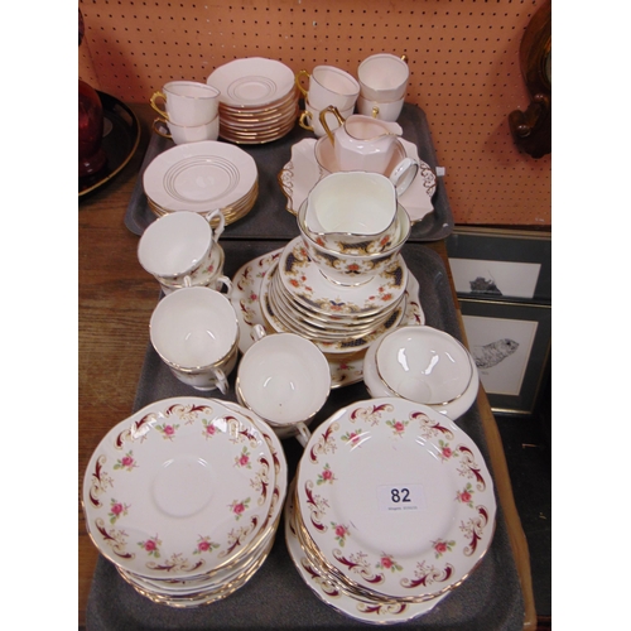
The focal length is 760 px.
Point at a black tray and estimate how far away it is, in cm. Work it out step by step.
Pixel: (274, 197)
Opposite edges: (130, 200), (441, 177)
Apparent size = sqrt((441 - 130)^2 + (200 - 177)^2) = 312 px
True size: about 36.3 cm
Distance = focal length * true size / apparent size = 760 * 36.3 / 312 = 88.4 cm
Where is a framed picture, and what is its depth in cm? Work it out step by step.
Pixel: (509, 350)
Opposite edges: (496, 300), (523, 413)
Apparent size = sqrt((523 - 496)^2 + (413 - 300)^2) = 116 px
True size: about 19.4 cm
Distance = focal length * true size / apparent size = 760 * 19.4 / 116 = 127.1 cm
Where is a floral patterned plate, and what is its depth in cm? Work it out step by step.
Pixel: (395, 499)
Opposite edges: (327, 420), (466, 577)
Apparent size = sqrt((466 - 327)^2 + (577 - 420)^2) = 210 px
True size: about 17.3 cm
Distance = focal length * true size / apparent size = 760 * 17.3 / 210 = 62.6 cm
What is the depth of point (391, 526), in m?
0.619
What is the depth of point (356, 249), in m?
0.667
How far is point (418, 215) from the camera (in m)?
0.849
